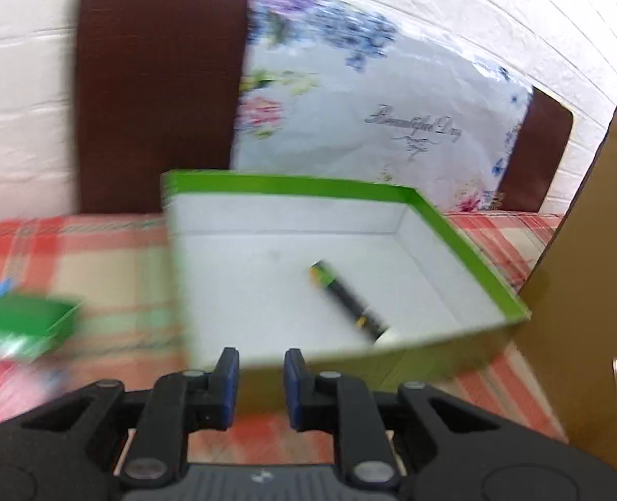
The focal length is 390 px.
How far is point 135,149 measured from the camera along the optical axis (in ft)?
1.13

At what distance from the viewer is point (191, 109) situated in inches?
13.51

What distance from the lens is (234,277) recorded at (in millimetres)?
334

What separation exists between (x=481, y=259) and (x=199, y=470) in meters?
0.34

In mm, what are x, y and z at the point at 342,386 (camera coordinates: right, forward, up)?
(10, 99, -36)

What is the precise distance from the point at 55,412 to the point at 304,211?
1.114 ft

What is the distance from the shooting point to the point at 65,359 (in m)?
0.22

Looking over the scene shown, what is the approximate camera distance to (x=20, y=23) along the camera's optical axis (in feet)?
0.76

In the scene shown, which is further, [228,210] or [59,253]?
[228,210]

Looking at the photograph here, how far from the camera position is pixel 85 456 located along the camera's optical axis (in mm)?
54

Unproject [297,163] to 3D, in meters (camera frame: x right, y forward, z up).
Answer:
(-0.011, 0.429, 0.098)

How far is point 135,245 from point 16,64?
0.22 metres

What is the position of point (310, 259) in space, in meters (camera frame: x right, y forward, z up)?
(0.002, 0.383, -0.009)

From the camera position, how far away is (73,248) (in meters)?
0.31

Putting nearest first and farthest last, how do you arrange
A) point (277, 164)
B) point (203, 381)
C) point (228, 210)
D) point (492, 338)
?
point (203, 381)
point (492, 338)
point (228, 210)
point (277, 164)

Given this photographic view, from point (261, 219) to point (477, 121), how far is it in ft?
1.18

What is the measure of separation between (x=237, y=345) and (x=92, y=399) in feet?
0.66

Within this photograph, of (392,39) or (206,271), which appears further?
(392,39)

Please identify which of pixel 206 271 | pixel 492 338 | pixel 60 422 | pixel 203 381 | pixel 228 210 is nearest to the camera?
pixel 60 422

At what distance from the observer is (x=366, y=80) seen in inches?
15.78

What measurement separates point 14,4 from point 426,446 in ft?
1.35

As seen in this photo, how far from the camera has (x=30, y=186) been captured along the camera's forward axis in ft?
1.07

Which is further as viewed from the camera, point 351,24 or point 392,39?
point 392,39
